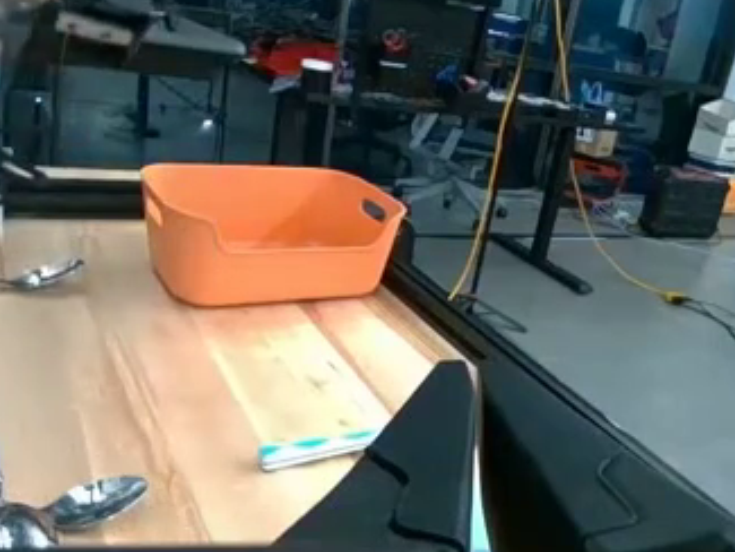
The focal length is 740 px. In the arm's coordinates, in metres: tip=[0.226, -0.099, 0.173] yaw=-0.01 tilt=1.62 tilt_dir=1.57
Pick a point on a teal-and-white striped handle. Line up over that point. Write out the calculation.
Teal-and-white striped handle: at (281, 455)
Where the gripper would land: below the image
Error right in the image ≈ -0.046 m
Error up in the image ≈ 0.245 m
Image right, in the arm's axes = (cos(yaw), sin(yaw)) = (cos(-0.01), sin(-0.01)) = (1.000, -0.010)
Image up, in the arm's axes = (-sin(yaw), cos(yaw)) = (0.010, 1.000)
Move = error right × image right + error up × image up = -0.046 × (1.000, -0.010) + 0.245 × (0.010, 1.000) = (-0.044, 0.245) m
Goal = tip + move = (0.226, -0.099) + (-0.044, 0.245) = (0.182, 0.146) m
Distance to move = √((-0.044)² + 0.245²) = 0.249 m
Lined up already (within 0.02 m)? 0.249 ≥ 0.02, so no
